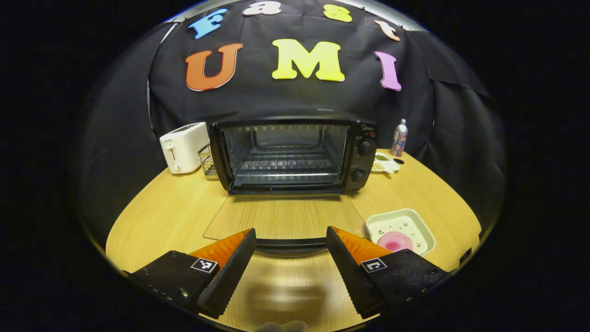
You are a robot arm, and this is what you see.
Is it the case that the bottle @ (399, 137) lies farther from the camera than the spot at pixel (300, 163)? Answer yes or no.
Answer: Yes
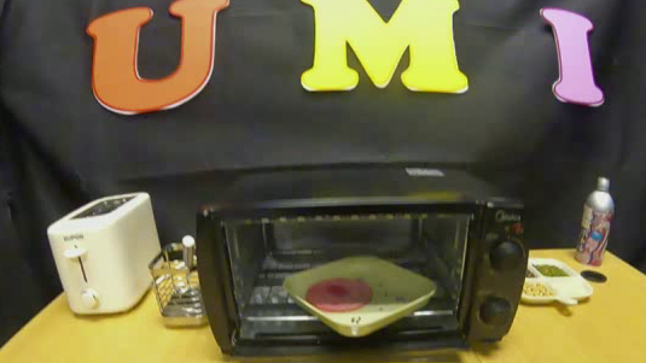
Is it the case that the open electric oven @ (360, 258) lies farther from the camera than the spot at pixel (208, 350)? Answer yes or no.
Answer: Yes
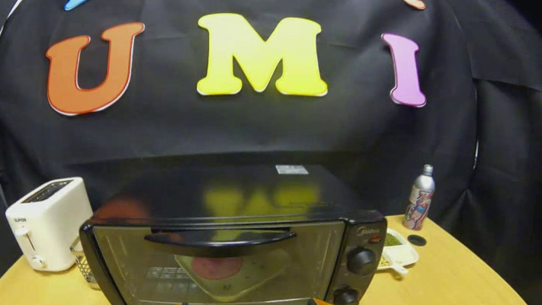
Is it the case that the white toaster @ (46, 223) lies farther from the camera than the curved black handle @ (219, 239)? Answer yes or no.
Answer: Yes
